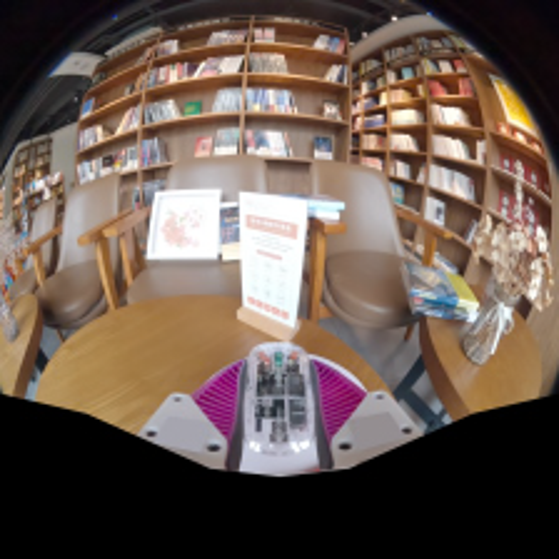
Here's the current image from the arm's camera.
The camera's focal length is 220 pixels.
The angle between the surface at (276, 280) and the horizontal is 90 deg.
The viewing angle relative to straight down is 59 deg.
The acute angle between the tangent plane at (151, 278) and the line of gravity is 89 deg.
